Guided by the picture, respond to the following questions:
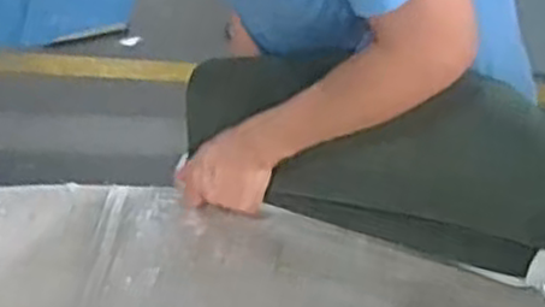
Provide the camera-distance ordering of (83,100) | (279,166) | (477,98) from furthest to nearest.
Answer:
(83,100)
(279,166)
(477,98)

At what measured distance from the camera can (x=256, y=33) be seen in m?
1.02

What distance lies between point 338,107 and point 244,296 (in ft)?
0.81

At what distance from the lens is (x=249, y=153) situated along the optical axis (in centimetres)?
98.7

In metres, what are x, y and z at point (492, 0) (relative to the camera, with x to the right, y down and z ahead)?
(0.234, -0.162, 0.939)

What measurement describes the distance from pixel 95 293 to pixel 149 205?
157mm

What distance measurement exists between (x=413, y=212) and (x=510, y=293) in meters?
0.16

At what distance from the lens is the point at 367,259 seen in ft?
3.46

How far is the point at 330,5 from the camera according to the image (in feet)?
2.94

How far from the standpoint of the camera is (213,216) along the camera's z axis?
108.3 cm

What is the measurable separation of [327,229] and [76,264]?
311 millimetres

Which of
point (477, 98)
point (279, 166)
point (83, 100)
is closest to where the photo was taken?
point (477, 98)

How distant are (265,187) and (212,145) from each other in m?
0.08

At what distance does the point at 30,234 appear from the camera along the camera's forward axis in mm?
1041

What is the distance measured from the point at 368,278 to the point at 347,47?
0.28 m

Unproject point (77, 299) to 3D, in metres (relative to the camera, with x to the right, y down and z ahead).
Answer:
(-0.221, 0.165, 0.963)

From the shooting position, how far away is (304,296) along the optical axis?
39.55 inches

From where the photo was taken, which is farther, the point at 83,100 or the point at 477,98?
the point at 83,100

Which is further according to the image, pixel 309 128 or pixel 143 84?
pixel 143 84

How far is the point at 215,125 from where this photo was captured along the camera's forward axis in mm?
1054

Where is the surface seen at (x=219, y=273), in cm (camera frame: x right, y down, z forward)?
(-6.3, 14.3, 102.1)

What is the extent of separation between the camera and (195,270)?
1.02 m
